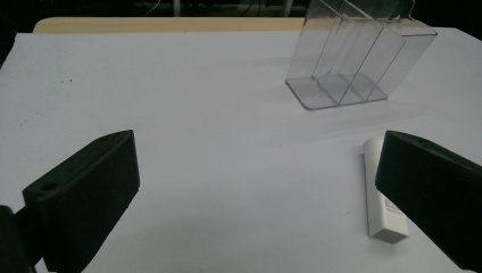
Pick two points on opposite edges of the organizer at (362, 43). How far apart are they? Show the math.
Physical span ~ 13.4 cm
Edge pixels: (293, 54), (420, 54)
Span in the image = 420 - 293 = 127 px
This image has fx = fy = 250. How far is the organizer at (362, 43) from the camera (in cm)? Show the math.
Distance = focal length * physical span / span in the image = 250 * 13.4 / 127 = 26.4 cm
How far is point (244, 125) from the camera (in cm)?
24.4
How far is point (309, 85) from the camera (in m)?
0.299
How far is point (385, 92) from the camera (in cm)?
30.0
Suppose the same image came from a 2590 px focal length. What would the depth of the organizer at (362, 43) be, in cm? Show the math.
Distance = focal length * physical span / span in the image = 2590 * 13.4 / 127 = 273.3 cm
